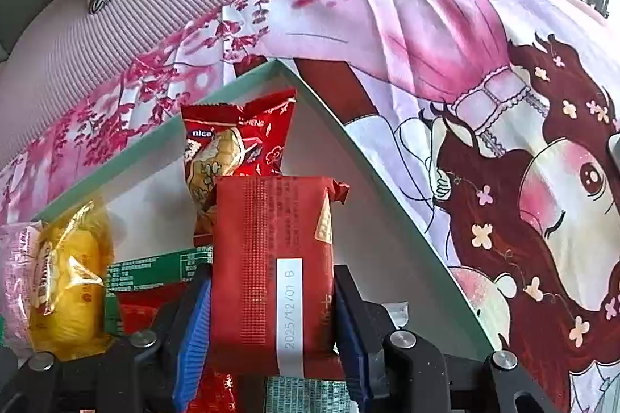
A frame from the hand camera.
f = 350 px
- Quick one: is the red wafer pack near (271, 270) under 2 cm wide? Answer yes or no.
- no
- In the actual world, the red wafer pack near (271, 270) is how far from the tray near (376, 179)? In centimeters, please. Tell me briefly.
- Just about 7.7 cm.
